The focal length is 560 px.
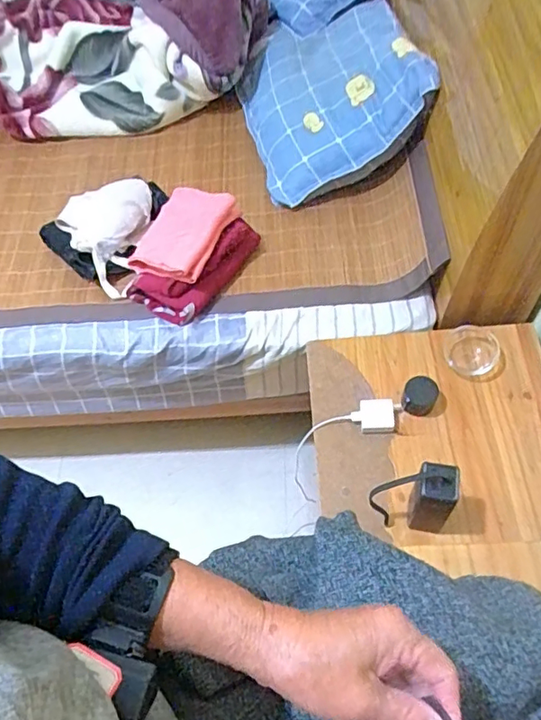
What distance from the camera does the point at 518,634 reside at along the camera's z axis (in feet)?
1.248

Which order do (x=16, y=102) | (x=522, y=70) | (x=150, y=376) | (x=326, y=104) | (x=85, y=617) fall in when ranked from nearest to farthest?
(x=85, y=617), (x=522, y=70), (x=150, y=376), (x=326, y=104), (x=16, y=102)

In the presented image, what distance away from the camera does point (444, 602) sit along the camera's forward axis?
41.5 cm

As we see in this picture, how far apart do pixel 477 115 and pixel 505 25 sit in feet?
0.384

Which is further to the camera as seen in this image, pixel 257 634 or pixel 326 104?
pixel 326 104

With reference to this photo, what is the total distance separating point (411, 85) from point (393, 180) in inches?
7.12

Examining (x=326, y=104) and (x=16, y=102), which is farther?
(x=16, y=102)

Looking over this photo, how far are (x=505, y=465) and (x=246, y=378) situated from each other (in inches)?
20.71

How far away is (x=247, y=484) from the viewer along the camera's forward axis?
1.411m

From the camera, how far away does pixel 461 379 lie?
37.16 inches

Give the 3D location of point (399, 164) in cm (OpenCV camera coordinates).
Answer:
(26.6, -40.0, 119.5)

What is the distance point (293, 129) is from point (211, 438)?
0.736 m

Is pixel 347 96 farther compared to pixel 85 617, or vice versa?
pixel 347 96

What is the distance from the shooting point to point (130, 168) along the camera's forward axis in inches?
53.13

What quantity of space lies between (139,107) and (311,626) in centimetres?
134.7

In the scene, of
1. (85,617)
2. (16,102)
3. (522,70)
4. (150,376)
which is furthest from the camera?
(16,102)

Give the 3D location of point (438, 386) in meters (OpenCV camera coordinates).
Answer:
(0.283, 0.046, 0.942)

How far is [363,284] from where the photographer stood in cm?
109.2

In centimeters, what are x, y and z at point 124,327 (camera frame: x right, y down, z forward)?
(-28.0, -6.0, 107.4)

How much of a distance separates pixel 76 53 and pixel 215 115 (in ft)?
1.204

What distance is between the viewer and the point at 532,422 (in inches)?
35.00

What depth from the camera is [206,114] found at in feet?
4.647

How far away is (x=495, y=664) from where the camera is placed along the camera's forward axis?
371 mm
